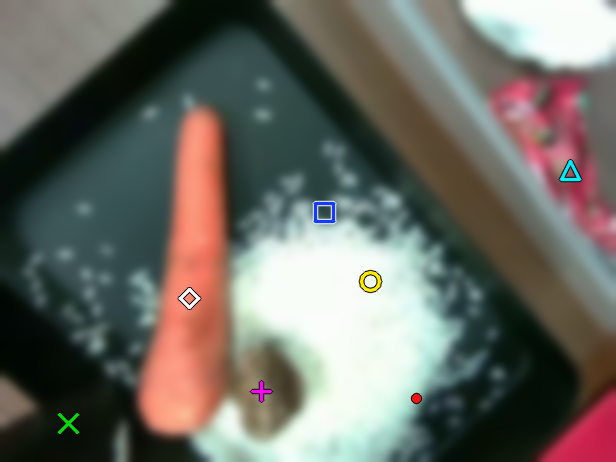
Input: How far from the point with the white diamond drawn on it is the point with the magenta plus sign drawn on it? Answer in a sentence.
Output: Measured in 3D, the distance from the point with the magenta plus sign drawn on it to the point with the white diamond drawn on it is 2.3 in.
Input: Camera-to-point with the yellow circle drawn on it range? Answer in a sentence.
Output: From the lens, the point with the yellow circle drawn on it is about 11.4 in away.
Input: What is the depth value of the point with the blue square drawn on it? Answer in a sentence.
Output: The point with the blue square drawn on it appears at a camera distance of 11.1 in.
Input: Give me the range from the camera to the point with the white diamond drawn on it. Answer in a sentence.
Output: The estimated depth of the point with the white diamond drawn on it from the camera is 10.0 in.
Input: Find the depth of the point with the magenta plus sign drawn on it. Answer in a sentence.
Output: The camera is separated from the point with the magenta plus sign drawn on it by 10.6 in.
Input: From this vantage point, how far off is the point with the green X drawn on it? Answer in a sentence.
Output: The z-distance from the camera to the point with the green X drawn on it is 3.4 in.
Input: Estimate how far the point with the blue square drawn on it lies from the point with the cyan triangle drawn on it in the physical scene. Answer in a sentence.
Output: A straight line from the point with the cyan triangle drawn on it to the point with the blue square drawn on it would be 5.2 in long.
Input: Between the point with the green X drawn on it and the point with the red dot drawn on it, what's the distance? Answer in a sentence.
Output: The point with the green X drawn on it and the point with the red dot drawn on it are 9.6 in apart.
